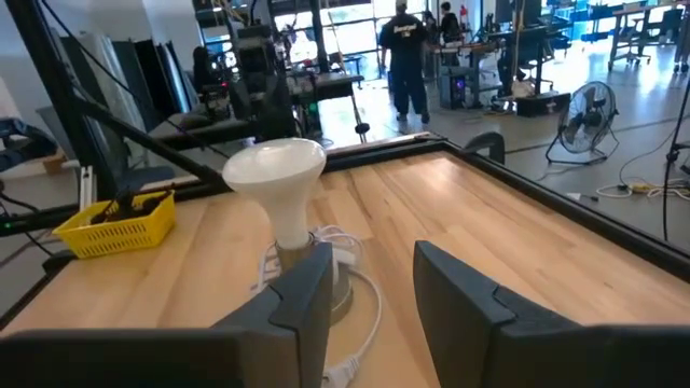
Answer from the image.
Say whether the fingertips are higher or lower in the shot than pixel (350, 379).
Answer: higher
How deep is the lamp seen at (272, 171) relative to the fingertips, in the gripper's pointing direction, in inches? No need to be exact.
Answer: roughly 7 inches
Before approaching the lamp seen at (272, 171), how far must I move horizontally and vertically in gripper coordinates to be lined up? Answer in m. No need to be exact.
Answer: left 0.07 metres and down 0.03 metres
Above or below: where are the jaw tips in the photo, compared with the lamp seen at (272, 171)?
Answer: below
